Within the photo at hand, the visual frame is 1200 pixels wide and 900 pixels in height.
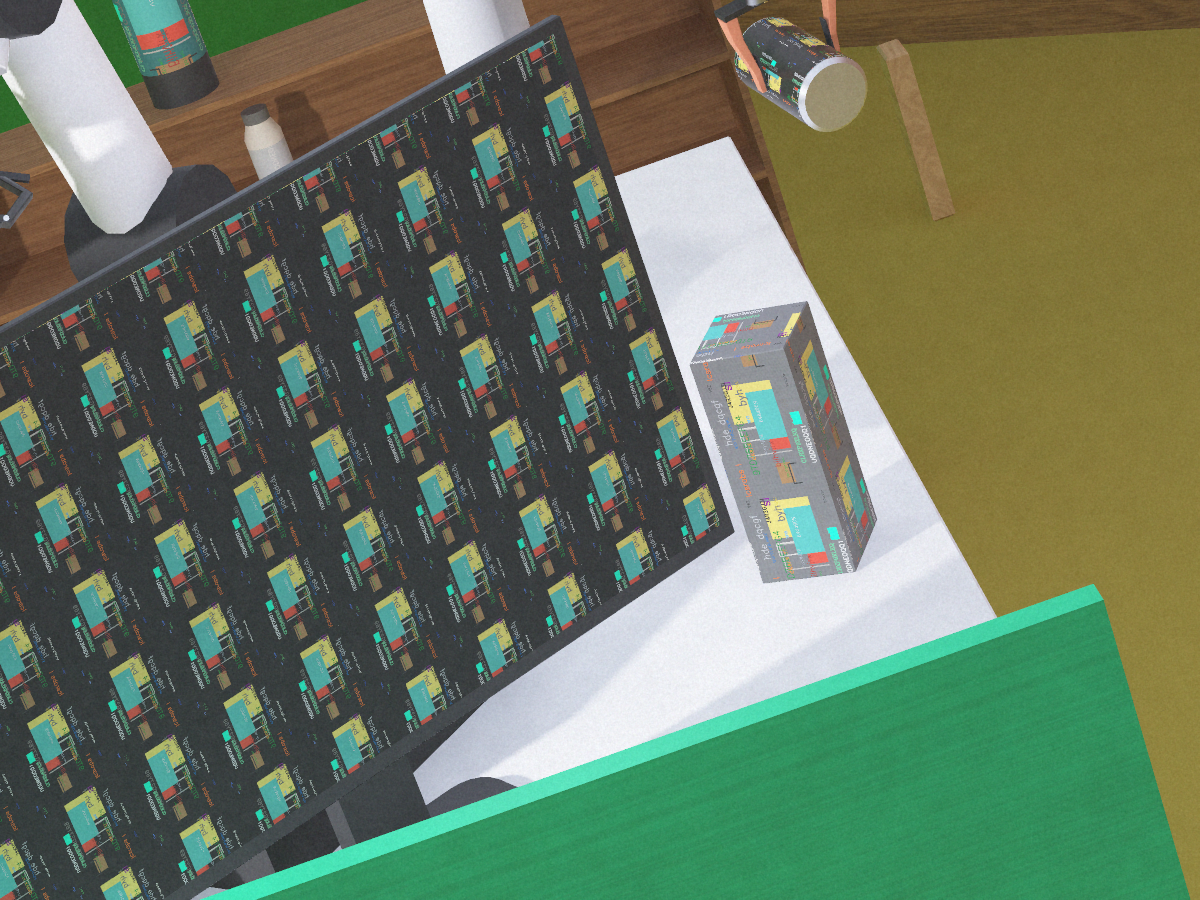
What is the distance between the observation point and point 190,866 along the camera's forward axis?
2140mm

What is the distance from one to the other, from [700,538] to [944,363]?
207.0cm

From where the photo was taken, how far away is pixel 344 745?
2.192 meters

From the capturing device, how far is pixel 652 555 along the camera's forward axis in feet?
7.585

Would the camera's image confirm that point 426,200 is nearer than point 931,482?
Yes

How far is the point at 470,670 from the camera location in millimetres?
2240

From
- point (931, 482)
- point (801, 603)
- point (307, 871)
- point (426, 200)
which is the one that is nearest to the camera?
point (307, 871)

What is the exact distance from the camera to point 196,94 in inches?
148.92

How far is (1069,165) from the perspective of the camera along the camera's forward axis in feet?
15.722

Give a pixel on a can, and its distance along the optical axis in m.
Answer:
(804,74), 2.912 m

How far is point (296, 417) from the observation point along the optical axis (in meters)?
2.129

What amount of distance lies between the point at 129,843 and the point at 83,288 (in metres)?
0.342

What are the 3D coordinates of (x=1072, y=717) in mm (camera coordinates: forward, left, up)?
(1875, -253, -143)

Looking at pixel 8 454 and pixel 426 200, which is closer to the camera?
pixel 8 454

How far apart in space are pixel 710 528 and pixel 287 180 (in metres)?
0.414

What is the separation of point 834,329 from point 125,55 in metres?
2.804

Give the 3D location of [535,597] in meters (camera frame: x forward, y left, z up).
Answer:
(2.261, 0.042, -0.095)

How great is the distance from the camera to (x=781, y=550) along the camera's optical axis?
2.476m
